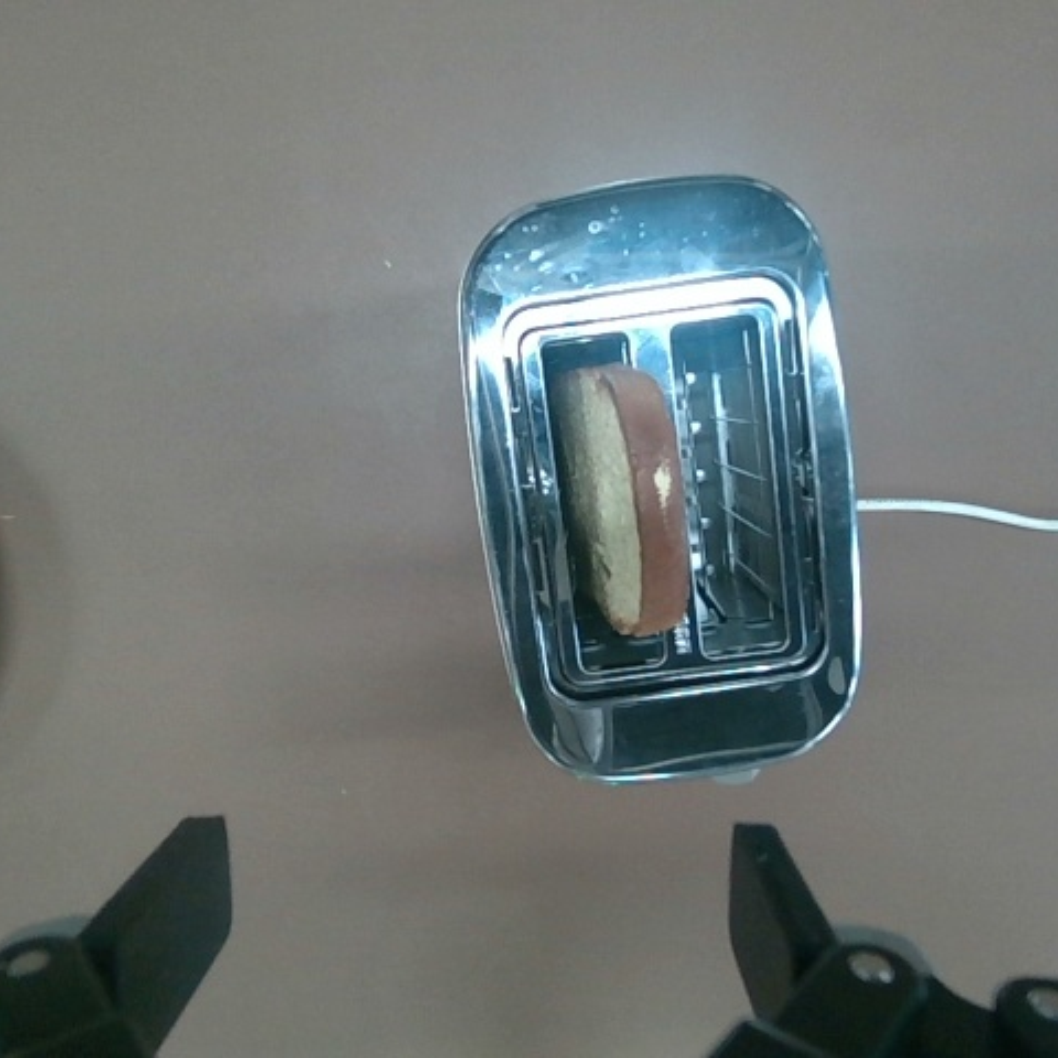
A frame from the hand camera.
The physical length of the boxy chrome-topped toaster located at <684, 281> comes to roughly 24.7 cm.
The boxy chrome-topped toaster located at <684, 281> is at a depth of 33.6 cm.
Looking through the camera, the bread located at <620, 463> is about 30.9 cm away.
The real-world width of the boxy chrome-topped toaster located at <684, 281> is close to 15.3 cm.
